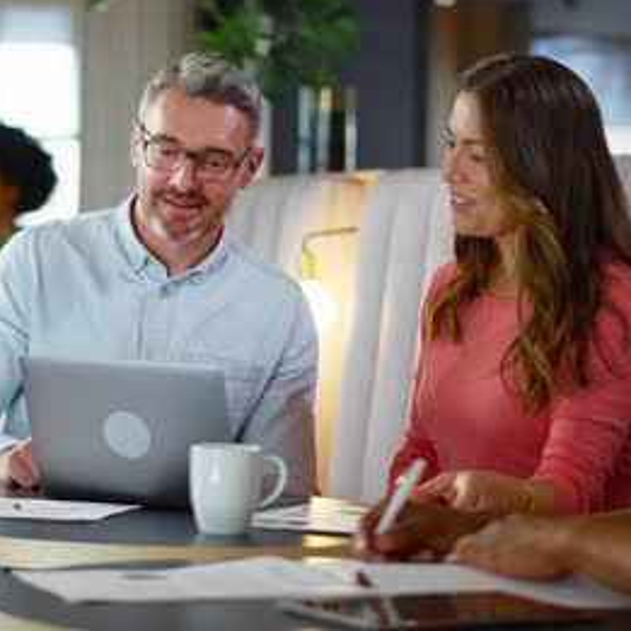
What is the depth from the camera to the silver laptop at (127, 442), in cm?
308.1
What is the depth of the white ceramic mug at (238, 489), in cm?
293.2
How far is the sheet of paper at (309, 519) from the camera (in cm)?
307.1
